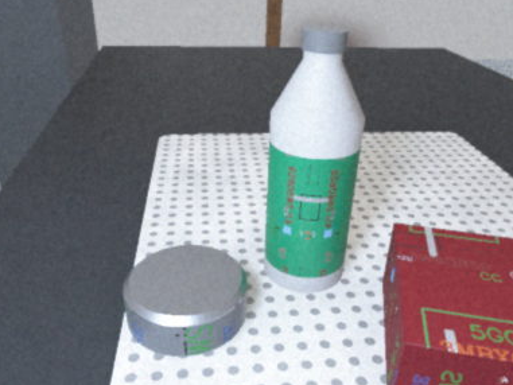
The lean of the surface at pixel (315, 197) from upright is 0 deg.
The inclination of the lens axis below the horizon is 29 deg.
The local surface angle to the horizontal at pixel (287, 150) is 90 deg.
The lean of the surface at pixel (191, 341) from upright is 0 deg.
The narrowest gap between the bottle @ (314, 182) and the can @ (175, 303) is 3 cm.
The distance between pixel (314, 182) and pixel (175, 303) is 12 cm.
